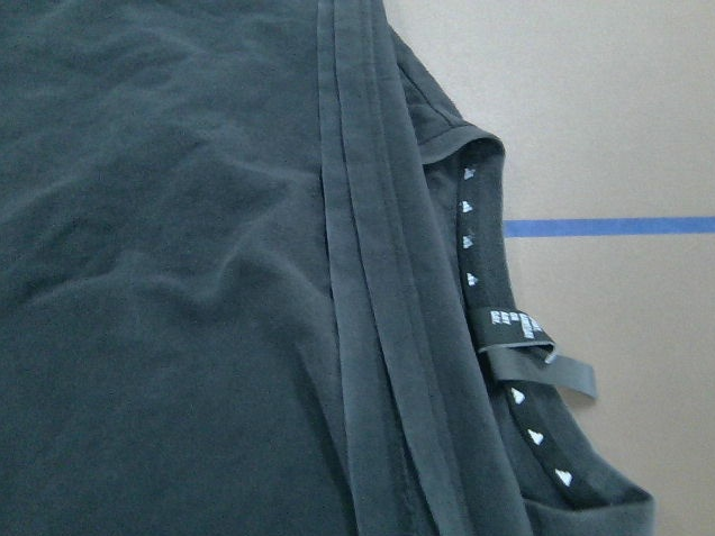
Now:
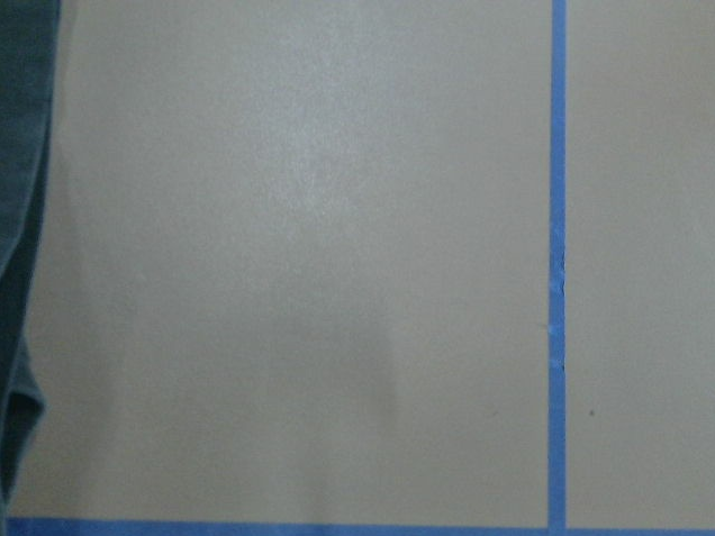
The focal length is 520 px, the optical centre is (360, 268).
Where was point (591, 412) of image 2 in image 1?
out of view
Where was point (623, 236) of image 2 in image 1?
out of view
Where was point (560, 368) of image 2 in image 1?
out of view
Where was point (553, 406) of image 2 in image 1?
out of view
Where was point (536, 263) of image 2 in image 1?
out of view
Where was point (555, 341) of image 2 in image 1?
out of view
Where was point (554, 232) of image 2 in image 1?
out of view
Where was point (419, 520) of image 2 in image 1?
out of view
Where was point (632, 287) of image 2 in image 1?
out of view
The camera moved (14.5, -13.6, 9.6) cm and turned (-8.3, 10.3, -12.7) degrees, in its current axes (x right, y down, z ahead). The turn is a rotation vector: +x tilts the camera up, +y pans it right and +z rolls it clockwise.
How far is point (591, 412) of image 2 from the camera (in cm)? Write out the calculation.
In image 1: out of view, so can't triangulate
Estimated depth ≈ 26.4 cm
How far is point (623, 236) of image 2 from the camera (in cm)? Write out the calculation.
In image 1: out of view, so can't triangulate
Estimated depth ≈ 29.8 cm
